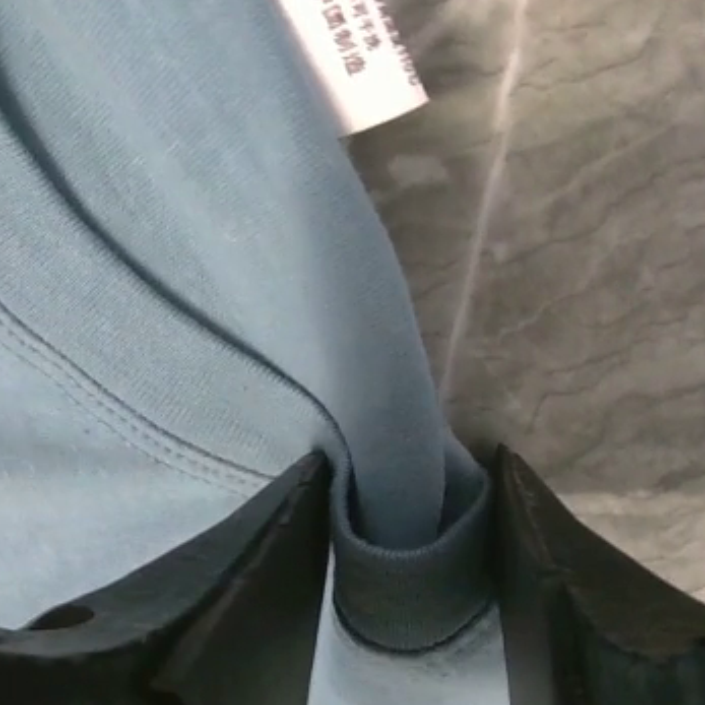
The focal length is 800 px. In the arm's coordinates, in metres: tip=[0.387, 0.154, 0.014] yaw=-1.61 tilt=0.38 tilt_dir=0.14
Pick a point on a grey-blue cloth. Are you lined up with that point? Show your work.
Grey-blue cloth: pixel (86, 273)
Going straight down, the gripper lands at: (410, 470)
Offset right in the picture ~ -0.055 m
Offset up in the picture ~ 0.039 m
Picture right, in the arm's axes = (cos(yaw), sin(yaw)) = (cos(-1.61), sin(-1.61)) = (-0.039, -0.999)
Picture up, in the arm's axes = (-sin(yaw), cos(yaw)) = (0.999, -0.039)
Move = offset right * picture right + offset up * picture up = -0.055 * (-0.039, -0.999) + 0.039 * (0.999, -0.039) = (0.041, 0.053) m
New position = tip + move = (0.387, 0.154) + (0.041, 0.053) = (0.428, 0.207) m
Distance to move = sqrt(0.041**2 + 0.053**2) = 0.067 m
Lined up (within 0.02 m)? 0.067 >= 0.02, so no
